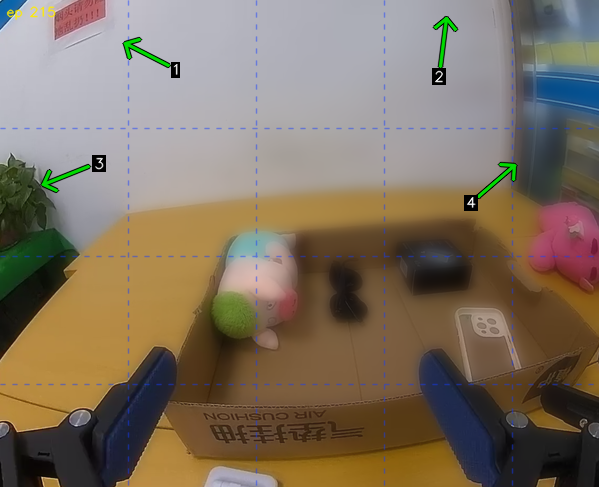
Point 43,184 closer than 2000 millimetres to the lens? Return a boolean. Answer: True
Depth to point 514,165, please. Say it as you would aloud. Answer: Nine hundred seventy-one millimetres
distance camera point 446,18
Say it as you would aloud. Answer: Seven hundred seventy-two millimetres
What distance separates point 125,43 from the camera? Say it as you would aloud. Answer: Seven hundred seventy millimetres
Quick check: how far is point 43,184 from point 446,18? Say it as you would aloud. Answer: One thousand five hundred thirty-nine millimetres
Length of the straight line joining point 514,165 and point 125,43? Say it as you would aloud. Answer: One thousand three hundred ninety-eight millimetres
